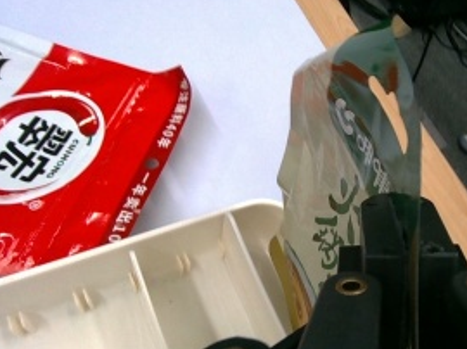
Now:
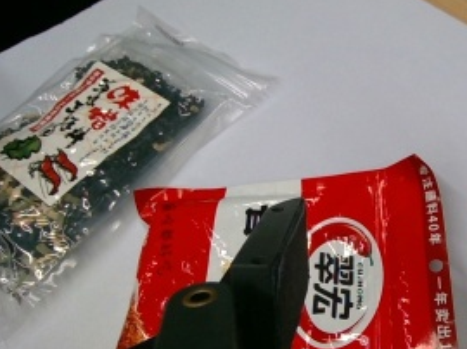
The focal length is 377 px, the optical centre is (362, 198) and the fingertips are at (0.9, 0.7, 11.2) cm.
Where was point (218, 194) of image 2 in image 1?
out of view
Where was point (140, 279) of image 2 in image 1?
out of view
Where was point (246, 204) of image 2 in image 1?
out of view
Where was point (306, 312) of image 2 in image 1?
out of view
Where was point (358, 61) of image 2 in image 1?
out of view
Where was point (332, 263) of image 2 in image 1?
[45, 130]
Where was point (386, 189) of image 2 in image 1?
[144, 90]
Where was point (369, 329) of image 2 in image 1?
[48, 196]
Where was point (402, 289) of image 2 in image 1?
[106, 173]
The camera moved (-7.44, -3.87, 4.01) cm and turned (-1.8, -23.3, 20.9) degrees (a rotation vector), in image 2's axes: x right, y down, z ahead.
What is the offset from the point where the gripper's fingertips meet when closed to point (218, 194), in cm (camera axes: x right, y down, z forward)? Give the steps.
In image 1: out of view, so can't triangulate
Depth ≈ 28.3 cm
Right of the camera = (x - centre x) · depth / focal length = (218 - 362) · 28.3 / 377 = -10.8 cm
Down from the camera = (y - centre y) · depth / focal length = (194 - 198) · 28.3 / 377 = -0.3 cm
Offset = (right, down, depth) - fingertips = (-10.8, -0.3, 28.3) - (0.9, 0.7, 11.2) = (-11.7, -1.0, 17.1) cm
Between the fingers? no
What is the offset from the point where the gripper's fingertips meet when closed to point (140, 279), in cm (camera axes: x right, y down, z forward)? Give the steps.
In image 1: out of view, so can't triangulate
Depth ≈ 24.1 cm
Right of the camera = (x - centre x) · depth / focal length = (140 - 362) · 24.1 / 377 = -14.2 cm
Down from the camera = (y - centre y) · depth / focal length = (279 - 198) · 24.1 / 377 = 5.2 cm
Offset = (right, down, depth) - fingertips = (-14.2, 5.2, 24.1) - (0.9, 0.7, 11.2) = (-15.1, 4.5, 12.9) cm
Between the fingers? no
